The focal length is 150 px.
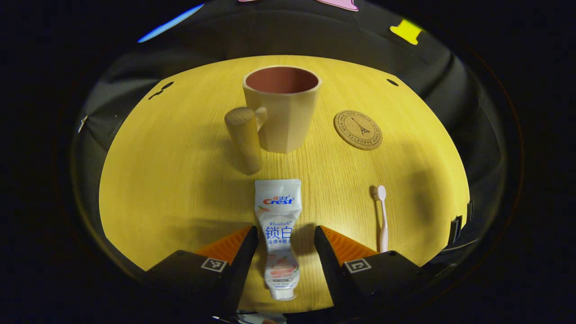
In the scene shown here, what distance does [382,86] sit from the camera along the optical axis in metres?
0.310

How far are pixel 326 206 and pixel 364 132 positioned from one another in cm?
15.4

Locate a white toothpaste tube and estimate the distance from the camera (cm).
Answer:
(277,229), 12.7 cm

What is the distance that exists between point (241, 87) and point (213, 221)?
29.0 centimetres

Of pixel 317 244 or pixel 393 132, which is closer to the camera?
pixel 317 244

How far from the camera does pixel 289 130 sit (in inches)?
5.73

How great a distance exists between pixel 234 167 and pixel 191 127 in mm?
133

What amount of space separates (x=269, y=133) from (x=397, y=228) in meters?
0.231

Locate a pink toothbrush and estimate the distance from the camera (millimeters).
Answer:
(384,235), 134 millimeters

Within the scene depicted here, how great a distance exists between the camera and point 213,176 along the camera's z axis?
17.1 centimetres

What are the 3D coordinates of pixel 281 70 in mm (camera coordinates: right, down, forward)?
(-7, -122, 129)

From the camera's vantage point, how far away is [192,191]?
159mm

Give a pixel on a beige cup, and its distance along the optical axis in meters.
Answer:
(282, 108), 0.114 meters

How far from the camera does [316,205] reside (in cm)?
16.2

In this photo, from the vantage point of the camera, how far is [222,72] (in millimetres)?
299

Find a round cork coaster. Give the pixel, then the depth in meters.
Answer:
(358, 130), 0.213 meters

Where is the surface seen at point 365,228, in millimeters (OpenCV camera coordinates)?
(100, 90, 149)

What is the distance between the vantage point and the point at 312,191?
0.169 meters

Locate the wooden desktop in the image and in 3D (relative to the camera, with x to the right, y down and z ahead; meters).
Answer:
(180, 180), at (-0.153, 0.023, 0.165)

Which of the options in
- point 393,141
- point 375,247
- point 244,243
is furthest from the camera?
point 393,141

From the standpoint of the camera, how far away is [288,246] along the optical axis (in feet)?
0.397
